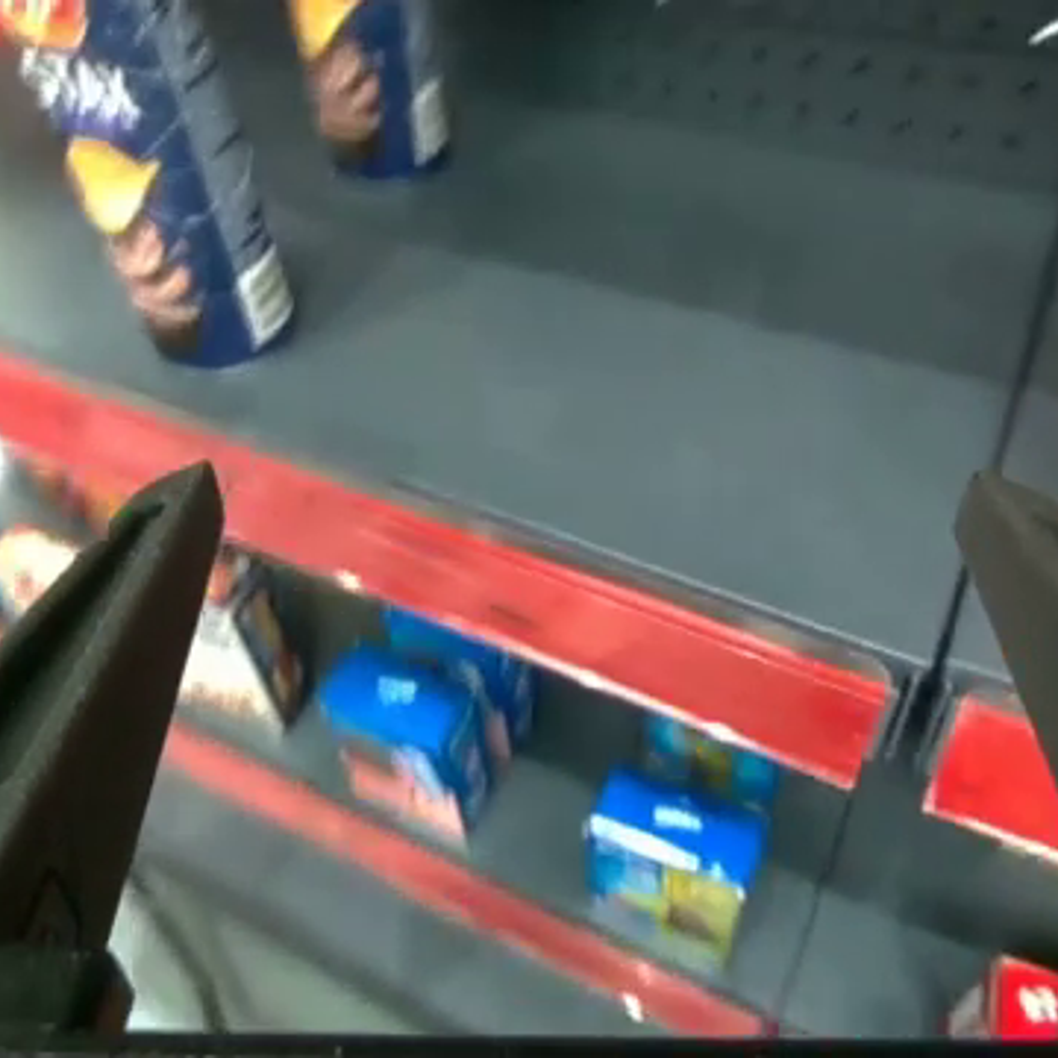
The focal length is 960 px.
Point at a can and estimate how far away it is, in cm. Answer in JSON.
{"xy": [116, 54], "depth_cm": 31.3}
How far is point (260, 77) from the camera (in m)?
0.608
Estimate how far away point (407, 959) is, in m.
1.086
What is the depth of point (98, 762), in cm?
8.7
